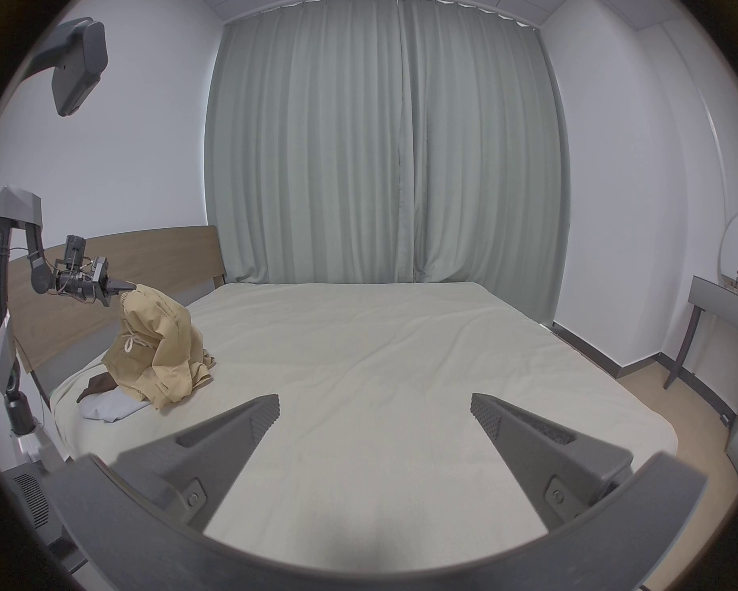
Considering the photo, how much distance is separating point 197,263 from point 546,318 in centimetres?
277.1

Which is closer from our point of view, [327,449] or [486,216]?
[327,449]

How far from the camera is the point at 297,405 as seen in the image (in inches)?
17.16

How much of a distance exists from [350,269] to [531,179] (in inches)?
59.96

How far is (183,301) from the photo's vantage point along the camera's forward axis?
1081 mm

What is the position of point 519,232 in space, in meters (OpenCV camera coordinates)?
(1.088, -0.459, 1.258)

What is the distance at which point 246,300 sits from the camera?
111.5 centimetres

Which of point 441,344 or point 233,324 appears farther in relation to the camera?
point 233,324

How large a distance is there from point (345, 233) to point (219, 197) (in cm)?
100.4

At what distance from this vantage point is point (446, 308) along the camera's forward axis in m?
0.98

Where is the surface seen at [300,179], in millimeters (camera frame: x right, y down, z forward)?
(-479, -799, 1279)

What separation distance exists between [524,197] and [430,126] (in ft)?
2.71

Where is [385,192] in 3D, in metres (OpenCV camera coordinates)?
(0.106, -0.694, 1.308)

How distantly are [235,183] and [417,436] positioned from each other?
1.78 metres

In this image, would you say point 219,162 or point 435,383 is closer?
point 435,383

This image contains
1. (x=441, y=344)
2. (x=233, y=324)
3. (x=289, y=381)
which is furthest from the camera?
(x=233, y=324)

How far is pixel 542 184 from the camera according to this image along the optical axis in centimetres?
112.7

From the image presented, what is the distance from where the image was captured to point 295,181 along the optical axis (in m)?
1.28

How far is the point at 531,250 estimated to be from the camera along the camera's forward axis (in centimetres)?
129.7

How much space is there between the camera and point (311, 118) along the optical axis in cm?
114.2

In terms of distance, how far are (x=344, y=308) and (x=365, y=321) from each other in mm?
181

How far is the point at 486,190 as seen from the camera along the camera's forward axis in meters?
1.21

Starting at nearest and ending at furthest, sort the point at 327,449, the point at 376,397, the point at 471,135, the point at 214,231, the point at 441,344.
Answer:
the point at 327,449
the point at 376,397
the point at 441,344
the point at 471,135
the point at 214,231
